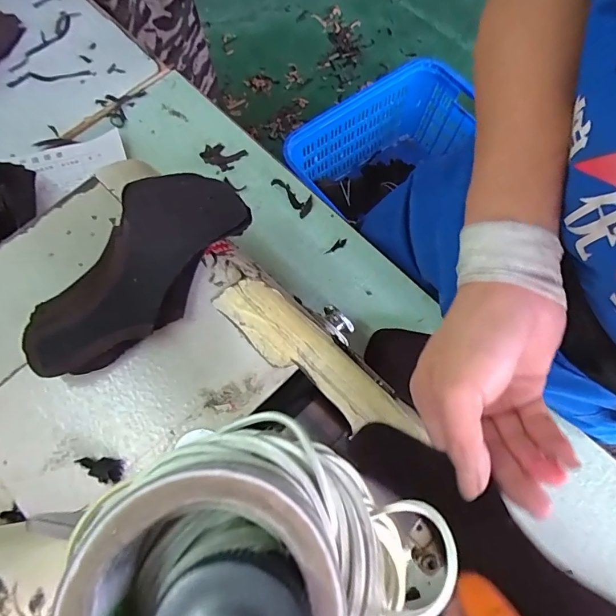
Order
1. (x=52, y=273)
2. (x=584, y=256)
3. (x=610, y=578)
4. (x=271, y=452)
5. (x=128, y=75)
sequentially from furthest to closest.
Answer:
1. (x=128, y=75)
2. (x=610, y=578)
3. (x=52, y=273)
4. (x=584, y=256)
5. (x=271, y=452)

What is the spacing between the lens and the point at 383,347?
43.0 cm

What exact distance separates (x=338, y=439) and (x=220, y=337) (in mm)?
106

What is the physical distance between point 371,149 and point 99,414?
120.8 centimetres

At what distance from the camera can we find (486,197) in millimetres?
255

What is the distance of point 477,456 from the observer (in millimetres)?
226

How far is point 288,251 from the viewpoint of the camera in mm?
476

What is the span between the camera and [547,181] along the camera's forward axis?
0.24 m

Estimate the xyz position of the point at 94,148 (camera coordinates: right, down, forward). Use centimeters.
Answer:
(-25.1, -18.8, 50.5)

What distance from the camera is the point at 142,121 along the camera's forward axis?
527 millimetres

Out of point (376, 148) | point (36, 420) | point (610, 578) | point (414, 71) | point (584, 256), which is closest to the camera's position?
point (584, 256)

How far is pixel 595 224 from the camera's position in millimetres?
228

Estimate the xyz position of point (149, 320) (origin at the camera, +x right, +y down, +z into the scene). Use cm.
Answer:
(-10.4, 0.8, 28.3)

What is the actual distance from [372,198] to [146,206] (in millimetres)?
1027

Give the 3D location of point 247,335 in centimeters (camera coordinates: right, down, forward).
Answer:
(-4.2, 1.9, 30.0)

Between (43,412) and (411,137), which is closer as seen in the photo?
(43,412)

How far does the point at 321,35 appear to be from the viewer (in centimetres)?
150.5

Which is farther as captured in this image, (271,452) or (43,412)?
(43,412)

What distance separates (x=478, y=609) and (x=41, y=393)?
0.934 feet

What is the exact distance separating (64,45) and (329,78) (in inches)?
41.09

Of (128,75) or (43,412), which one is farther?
(128,75)

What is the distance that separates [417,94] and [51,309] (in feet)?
4.00

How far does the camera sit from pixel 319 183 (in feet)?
4.19
